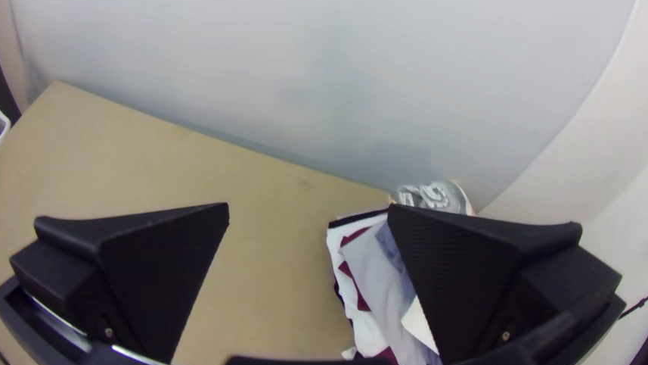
how much behind pixel (404, 225) is pixel (229, 354)
a: 22.7 cm b: 11.5 cm c: 16.1 cm
Answer:
a
Estimate depth: pixel (419, 98).
a: 81.8 cm b: 15.4 cm c: 26.8 cm d: 46.8 cm
Answer:
d
How far into the scene is pixel (391, 178), counting from the camera?
a: 135.2 cm b: 94.7 cm c: 46.5 cm d: 66.3 cm
Answer:
d
Please compare pixel (136, 244) and pixel (375, 251) and say which is nearer to the camera.
a: pixel (136, 244) b: pixel (375, 251)
Answer:
a
Along the viewing direction, how far away is pixel (113, 56)?
a: 81.5 cm b: 21.7 cm c: 42.1 cm d: 11.2 cm
Answer:
c
